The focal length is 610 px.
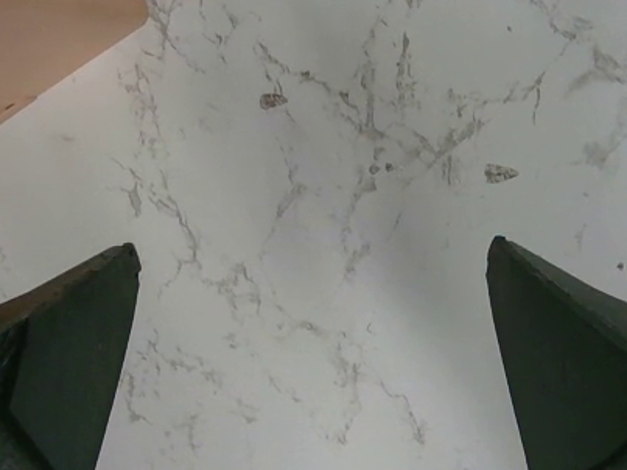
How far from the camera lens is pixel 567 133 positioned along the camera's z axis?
0.655 feet

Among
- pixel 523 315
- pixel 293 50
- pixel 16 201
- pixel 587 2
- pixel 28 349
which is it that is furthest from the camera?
pixel 16 201

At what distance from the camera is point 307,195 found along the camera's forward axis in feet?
0.754

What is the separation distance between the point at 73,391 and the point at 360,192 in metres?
0.134

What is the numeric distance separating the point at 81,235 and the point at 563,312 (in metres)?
0.212

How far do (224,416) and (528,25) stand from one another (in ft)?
0.638

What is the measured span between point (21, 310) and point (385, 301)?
5.96 inches

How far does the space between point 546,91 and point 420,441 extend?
0.459 ft

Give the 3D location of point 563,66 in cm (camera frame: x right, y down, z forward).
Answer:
(8.2, -5.5, 19.5)

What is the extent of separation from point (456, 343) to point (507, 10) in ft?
0.392

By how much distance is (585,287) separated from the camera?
112 millimetres

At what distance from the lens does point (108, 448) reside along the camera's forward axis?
0.942ft

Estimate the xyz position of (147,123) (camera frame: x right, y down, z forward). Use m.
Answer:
(-0.066, -0.044, 0.240)

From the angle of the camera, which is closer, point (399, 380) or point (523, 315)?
point (523, 315)

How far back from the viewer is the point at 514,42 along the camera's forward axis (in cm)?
19.7

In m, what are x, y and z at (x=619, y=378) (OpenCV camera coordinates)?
(0.043, 0.020, 0.086)

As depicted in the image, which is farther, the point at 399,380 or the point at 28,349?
the point at 399,380

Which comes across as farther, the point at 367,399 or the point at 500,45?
the point at 367,399

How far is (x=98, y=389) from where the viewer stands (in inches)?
4.91

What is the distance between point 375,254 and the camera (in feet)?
0.750

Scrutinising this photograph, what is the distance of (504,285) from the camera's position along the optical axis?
13.8 cm

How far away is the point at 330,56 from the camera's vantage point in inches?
8.42

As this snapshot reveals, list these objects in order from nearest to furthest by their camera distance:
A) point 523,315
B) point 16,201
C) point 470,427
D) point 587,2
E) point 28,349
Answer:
point 28,349 < point 523,315 < point 587,2 < point 470,427 < point 16,201
